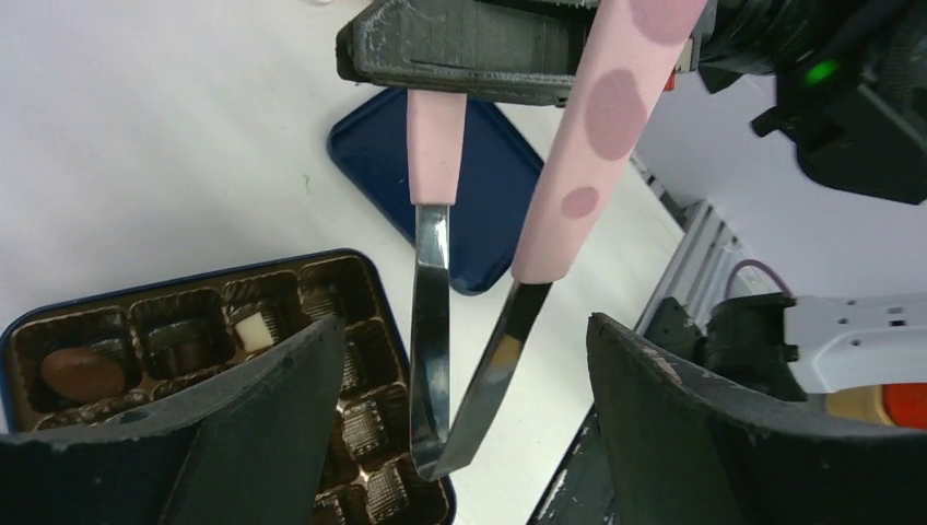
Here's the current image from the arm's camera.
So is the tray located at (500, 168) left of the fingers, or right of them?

right

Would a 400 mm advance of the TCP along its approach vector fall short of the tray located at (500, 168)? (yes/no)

no

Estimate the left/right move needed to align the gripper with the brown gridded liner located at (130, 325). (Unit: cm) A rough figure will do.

left: 17 cm

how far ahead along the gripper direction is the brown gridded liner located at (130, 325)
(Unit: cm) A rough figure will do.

5 cm

